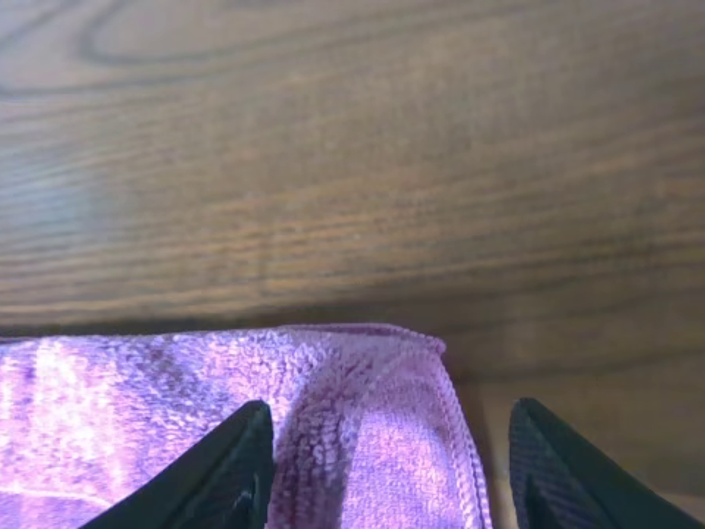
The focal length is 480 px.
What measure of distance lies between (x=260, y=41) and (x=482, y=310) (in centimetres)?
16.7

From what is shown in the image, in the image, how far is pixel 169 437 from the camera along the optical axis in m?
0.165

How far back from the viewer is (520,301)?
152 millimetres

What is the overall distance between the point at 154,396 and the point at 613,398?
14.9 centimetres

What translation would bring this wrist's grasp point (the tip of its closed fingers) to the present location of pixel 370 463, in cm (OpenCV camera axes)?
(-0.1, 2.0, 3.4)

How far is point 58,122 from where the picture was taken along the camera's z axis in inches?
10.42

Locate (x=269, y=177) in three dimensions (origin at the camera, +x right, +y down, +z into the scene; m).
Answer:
(-0.034, -0.037, 0.203)

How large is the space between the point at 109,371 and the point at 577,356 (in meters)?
0.162

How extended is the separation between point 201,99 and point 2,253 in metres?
0.127

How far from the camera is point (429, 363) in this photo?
0.141 meters

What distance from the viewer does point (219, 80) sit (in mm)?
232

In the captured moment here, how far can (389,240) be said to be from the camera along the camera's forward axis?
17.5 centimetres

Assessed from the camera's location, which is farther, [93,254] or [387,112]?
[93,254]

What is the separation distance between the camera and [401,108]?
7.49 inches

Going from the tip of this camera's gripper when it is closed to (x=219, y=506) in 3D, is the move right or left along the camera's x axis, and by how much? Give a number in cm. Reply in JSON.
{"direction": "left", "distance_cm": 2.7}

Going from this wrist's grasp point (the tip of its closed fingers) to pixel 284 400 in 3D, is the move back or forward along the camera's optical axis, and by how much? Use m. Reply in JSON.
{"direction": "forward", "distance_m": 0.051}

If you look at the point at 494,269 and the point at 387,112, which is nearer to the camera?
the point at 494,269

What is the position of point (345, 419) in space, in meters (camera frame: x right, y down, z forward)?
(-0.001, 0.038, 0.119)

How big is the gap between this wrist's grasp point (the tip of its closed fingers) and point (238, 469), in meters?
0.029

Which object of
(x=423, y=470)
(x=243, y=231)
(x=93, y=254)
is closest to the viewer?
(x=423, y=470)

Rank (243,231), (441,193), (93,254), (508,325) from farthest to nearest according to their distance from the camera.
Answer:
(93,254) > (243,231) > (441,193) > (508,325)

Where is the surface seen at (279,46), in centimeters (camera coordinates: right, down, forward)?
(-3.4, -10.2, 22.4)

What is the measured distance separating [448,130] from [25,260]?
210 millimetres

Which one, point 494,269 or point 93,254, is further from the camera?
point 93,254

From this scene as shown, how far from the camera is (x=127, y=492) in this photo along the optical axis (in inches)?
6.68

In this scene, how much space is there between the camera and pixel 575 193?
0.156 metres

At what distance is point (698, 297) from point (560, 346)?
42 mm
